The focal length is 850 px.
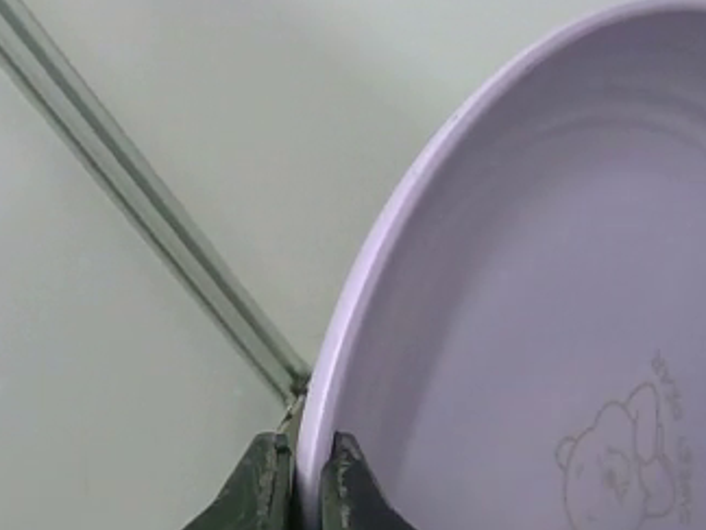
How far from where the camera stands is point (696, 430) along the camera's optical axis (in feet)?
0.658

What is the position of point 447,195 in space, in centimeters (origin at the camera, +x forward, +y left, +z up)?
(15.2, -1.6, 1.2)

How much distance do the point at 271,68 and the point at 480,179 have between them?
0.417m

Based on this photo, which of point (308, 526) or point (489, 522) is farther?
point (489, 522)

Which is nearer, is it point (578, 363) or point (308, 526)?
point (308, 526)

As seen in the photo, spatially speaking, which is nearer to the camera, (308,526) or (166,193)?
(308,526)

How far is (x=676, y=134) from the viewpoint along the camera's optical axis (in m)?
0.186

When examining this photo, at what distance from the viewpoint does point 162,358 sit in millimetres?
690

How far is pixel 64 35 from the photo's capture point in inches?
24.28

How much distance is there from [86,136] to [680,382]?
0.537m

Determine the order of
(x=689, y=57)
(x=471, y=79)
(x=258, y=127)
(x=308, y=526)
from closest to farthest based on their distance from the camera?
1. (x=308, y=526)
2. (x=689, y=57)
3. (x=471, y=79)
4. (x=258, y=127)

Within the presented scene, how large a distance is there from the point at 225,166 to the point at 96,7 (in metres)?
0.140

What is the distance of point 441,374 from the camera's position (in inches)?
6.26

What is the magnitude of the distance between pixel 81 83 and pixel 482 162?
1.784 feet

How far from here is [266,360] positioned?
0.758 m

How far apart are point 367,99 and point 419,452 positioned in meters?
0.404

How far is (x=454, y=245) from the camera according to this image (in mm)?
157

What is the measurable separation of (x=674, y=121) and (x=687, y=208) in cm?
2.1

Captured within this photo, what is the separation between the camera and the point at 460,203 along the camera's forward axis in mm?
156

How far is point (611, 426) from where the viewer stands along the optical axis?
18.5 centimetres

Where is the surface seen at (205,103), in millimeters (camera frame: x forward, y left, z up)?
(601, 103, 112)

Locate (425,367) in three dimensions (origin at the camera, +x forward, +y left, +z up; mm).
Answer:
(156, -13, -19)

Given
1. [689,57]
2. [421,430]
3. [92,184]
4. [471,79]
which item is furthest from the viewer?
[92,184]
